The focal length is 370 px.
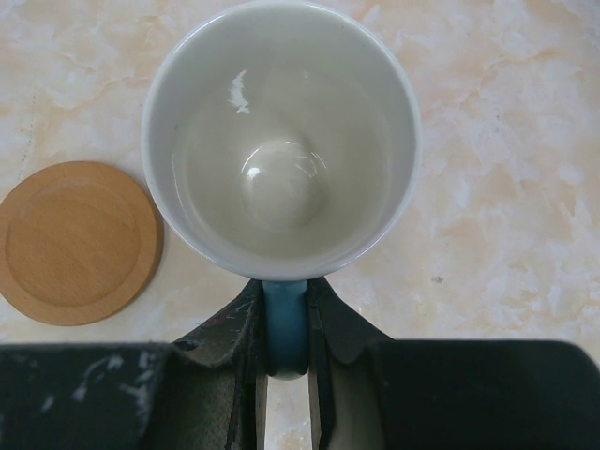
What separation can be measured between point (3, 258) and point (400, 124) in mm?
210

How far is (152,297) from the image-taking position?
20.1 cm

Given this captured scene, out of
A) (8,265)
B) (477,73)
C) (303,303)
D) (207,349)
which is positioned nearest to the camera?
(207,349)

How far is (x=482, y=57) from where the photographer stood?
24.4 cm

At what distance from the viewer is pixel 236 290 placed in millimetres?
206

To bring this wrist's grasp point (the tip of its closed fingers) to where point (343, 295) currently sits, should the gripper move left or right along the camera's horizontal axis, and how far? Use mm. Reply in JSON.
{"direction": "right", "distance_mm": 29}

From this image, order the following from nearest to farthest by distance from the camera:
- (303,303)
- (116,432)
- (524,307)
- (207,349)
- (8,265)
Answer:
(116,432)
(207,349)
(303,303)
(8,265)
(524,307)

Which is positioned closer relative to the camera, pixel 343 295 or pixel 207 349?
pixel 207 349

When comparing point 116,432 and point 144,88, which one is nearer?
point 116,432

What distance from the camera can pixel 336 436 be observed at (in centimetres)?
6.4

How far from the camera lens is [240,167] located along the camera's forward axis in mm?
155

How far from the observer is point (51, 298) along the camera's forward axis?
0.192 m

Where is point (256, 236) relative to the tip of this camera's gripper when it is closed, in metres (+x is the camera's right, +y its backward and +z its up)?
(-0.014, -0.005, 0.017)

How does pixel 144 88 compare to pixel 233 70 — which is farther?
pixel 144 88

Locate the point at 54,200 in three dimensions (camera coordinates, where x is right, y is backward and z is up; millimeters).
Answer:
(-135, -200, 15)

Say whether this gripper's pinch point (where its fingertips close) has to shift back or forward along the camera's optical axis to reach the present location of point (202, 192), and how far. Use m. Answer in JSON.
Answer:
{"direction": "back", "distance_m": 0.020}

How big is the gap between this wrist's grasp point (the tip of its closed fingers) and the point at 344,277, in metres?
0.070

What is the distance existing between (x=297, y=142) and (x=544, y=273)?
0.575 feet

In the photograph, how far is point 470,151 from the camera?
0.232m

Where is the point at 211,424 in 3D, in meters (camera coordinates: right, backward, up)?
(-0.012, -0.048, -0.026)

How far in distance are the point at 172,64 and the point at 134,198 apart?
117 millimetres

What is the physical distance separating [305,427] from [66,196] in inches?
7.15

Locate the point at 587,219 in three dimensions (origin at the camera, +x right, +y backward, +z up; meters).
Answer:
(0.182, -0.230, 0.005)

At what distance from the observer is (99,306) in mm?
193

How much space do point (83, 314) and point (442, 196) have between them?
0.702 feet

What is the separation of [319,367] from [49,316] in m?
0.180

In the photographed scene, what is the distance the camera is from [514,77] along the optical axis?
9.58 inches
